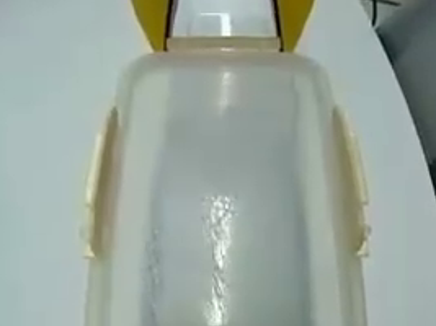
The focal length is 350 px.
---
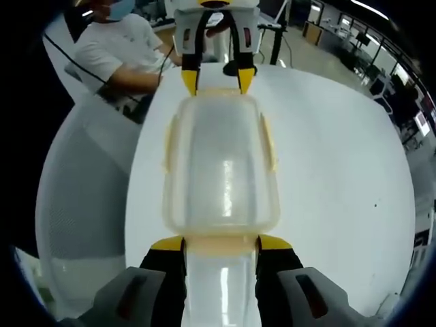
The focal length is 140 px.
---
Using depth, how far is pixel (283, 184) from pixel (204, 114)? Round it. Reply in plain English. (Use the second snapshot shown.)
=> The straight-line distance between pixel (283, 184) and pixel (204, 114) is 7 in.
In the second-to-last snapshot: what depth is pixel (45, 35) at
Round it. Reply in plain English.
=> The estimated depth of pixel (45, 35) from the camera is 15 in.
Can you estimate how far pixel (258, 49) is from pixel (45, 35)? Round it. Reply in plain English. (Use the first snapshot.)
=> distance from pixel (45, 35) to pixel (258, 49) is roughly 13 in
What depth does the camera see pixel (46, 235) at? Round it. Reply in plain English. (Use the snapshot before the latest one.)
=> Seen from the camera, pixel (46, 235) lies at a depth of 10 in.
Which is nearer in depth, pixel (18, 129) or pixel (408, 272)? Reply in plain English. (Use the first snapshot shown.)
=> In the comparison between pixel (18, 129) and pixel (408, 272), the closer to the camera is pixel (408, 272).
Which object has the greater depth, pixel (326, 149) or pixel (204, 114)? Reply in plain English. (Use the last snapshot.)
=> Of pixel (326, 149) and pixel (204, 114), the one sitting further away is pixel (326, 149).
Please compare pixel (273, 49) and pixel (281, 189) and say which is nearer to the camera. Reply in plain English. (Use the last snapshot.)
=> Checking pixel (273, 49) against pixel (281, 189), the one with less depth is pixel (281, 189).
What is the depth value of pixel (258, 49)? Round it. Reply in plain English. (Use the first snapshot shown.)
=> Measured from the camera, pixel (258, 49) is 7 in away.
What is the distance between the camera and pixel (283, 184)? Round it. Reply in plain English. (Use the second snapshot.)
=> Pixel (283, 184) sits 9 in from the camera.
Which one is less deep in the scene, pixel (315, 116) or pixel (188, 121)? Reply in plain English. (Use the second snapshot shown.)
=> Depth-wise, of pixel (315, 116) and pixel (188, 121), the nearer is pixel (188, 121).
